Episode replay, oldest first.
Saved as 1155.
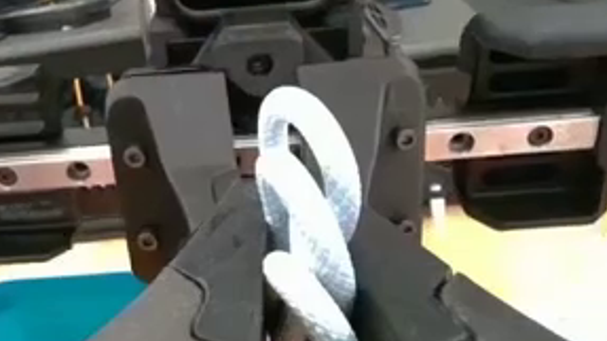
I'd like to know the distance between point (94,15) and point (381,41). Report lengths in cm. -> 92.2 centimeters
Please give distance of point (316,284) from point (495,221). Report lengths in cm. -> 14.0 centimeters
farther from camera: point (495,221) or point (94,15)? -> point (94,15)
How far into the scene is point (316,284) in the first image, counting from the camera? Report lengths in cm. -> 7.9 centimeters
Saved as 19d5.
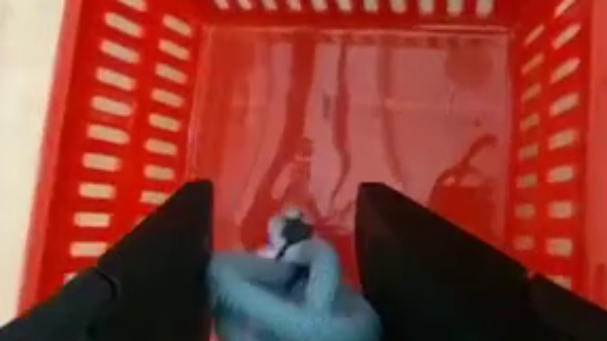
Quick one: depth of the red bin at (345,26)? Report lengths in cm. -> 19.2 centimeters
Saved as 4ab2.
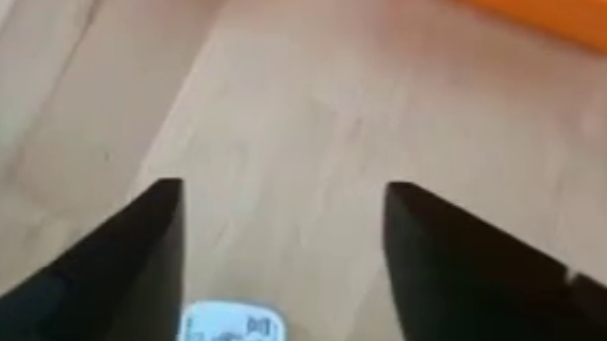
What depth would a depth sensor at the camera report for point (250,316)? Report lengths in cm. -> 20.9 centimeters
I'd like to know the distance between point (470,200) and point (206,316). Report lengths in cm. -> 10.4 centimeters
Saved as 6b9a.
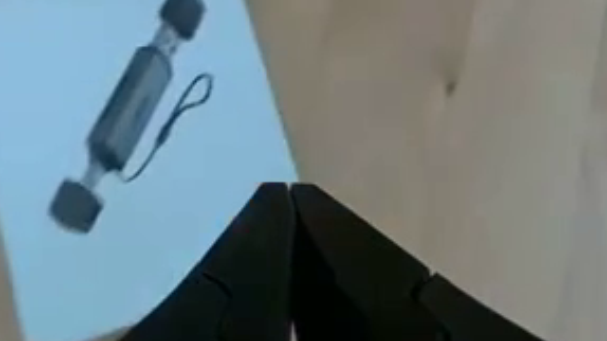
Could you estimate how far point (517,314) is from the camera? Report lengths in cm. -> 23.1 centimeters
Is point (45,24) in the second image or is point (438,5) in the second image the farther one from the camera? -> point (45,24) in the second image
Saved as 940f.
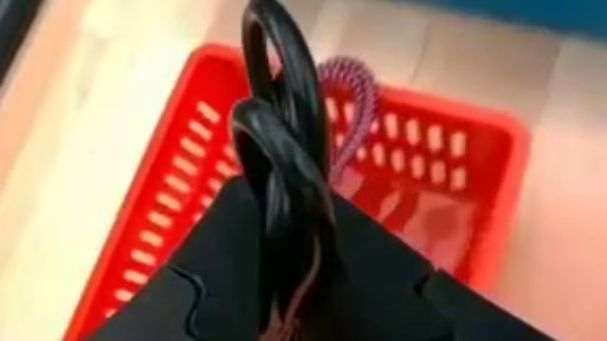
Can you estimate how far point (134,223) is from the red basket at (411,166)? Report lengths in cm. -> 9.7 centimeters
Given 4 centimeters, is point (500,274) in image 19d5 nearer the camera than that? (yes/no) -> no
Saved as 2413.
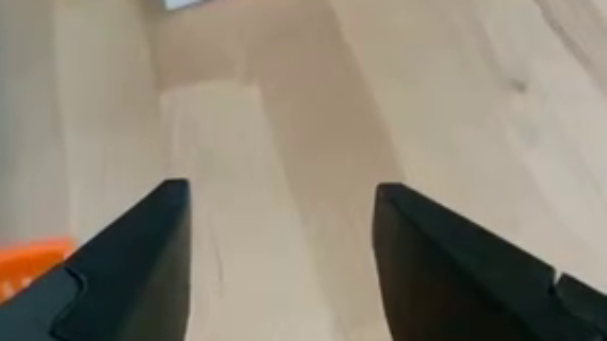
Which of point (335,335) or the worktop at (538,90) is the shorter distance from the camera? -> point (335,335)
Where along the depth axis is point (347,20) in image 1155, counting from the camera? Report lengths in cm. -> 18.8 centimeters
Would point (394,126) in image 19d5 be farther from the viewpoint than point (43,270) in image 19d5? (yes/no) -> yes
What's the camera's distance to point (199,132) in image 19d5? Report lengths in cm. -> 19.8 centimeters
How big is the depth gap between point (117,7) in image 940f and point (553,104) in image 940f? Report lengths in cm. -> 6.4 centimeters
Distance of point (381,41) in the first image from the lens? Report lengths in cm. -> 18.9 centimeters
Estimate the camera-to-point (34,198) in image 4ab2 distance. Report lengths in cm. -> 25.2 centimeters
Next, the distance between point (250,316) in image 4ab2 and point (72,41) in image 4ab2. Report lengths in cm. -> 13.4 centimeters
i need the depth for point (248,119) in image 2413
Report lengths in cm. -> 31.0 centimeters
